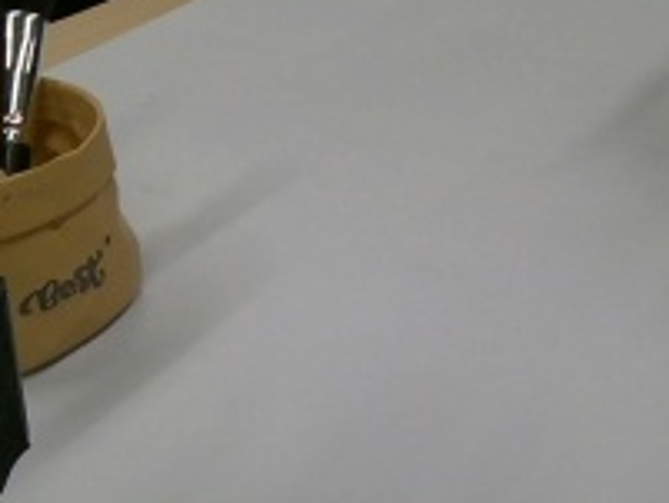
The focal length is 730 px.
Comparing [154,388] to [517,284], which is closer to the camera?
[154,388]

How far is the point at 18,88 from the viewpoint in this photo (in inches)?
9.87

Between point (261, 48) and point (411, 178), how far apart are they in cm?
16.0

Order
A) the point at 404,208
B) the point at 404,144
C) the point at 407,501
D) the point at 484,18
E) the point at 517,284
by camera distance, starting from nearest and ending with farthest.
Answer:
the point at 407,501, the point at 517,284, the point at 404,208, the point at 404,144, the point at 484,18

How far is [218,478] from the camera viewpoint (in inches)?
8.69

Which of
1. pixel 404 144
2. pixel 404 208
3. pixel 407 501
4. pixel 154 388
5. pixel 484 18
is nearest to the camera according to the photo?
pixel 407 501

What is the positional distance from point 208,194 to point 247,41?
162 millimetres

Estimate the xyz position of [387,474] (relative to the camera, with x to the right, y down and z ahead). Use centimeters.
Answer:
(1.7, 7.0, 22.3)

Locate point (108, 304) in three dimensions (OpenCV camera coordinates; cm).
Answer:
(-8.3, 2.0, 26.3)

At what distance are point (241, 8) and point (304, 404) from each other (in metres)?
0.337

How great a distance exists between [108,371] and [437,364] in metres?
0.118

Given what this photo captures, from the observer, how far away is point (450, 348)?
0.265 m

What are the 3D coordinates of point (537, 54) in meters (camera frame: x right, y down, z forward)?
(0.124, -0.119, 0.451)

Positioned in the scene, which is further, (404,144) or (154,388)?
(404,144)

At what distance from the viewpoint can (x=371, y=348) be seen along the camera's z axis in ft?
0.867

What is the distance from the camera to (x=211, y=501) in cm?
21.4

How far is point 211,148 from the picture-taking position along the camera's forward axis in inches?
14.47

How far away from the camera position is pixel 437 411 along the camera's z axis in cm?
24.2

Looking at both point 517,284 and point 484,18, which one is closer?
point 517,284

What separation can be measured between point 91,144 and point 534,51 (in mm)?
310

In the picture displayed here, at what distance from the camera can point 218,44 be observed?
0.457 m

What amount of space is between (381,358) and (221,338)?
6.0cm

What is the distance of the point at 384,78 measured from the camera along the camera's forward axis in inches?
16.73
